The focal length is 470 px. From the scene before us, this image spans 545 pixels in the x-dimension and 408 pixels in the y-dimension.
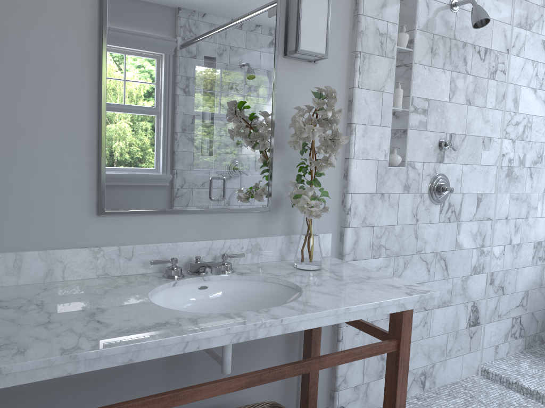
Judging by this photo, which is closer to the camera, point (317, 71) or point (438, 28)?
point (317, 71)

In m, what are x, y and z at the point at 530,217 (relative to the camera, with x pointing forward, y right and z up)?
(4.62, 2.52, -0.13)

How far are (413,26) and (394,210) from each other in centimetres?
225

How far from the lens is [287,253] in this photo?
208 cm

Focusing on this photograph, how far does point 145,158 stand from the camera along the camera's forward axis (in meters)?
1.69

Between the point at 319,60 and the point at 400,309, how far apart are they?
3.69ft

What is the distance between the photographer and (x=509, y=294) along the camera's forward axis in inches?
172

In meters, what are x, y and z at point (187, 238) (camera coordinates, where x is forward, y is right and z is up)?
(1.84, -0.33, -0.13)

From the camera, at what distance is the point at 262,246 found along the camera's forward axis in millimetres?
2001

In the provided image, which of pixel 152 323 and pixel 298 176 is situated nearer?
pixel 152 323

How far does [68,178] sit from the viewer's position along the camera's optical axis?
1.59m

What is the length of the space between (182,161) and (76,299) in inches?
24.5

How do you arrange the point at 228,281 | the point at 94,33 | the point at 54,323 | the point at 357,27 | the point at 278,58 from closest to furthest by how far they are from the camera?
the point at 54,323, the point at 94,33, the point at 228,281, the point at 278,58, the point at 357,27

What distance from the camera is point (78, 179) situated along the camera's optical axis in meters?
1.60

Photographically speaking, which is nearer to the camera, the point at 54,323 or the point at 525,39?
the point at 54,323

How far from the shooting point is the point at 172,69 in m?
1.71

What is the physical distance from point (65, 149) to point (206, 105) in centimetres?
53

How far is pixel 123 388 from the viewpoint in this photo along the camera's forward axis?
1769 mm

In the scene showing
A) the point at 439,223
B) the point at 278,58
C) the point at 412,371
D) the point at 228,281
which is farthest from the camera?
the point at 439,223

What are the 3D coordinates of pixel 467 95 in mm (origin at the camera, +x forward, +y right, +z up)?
(5021, 2075, 1158)

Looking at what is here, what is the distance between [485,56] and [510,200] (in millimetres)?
1646

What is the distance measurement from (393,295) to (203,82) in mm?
1036

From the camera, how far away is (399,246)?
4598mm
